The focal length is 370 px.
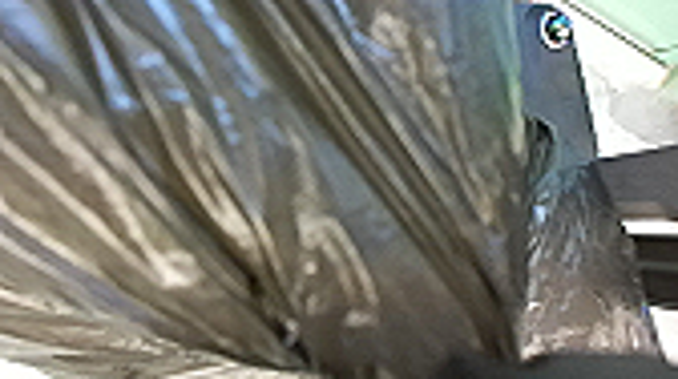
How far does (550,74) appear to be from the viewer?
1.761ft

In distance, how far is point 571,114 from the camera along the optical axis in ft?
1.765

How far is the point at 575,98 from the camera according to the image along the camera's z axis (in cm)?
55.0

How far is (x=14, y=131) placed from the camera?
9.2cm

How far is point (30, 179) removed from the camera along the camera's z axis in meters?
0.094

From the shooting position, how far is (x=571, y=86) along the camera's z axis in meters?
0.550

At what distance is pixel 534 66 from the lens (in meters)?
0.524

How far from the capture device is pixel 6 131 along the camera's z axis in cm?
9.1

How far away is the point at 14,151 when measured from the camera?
9.2cm
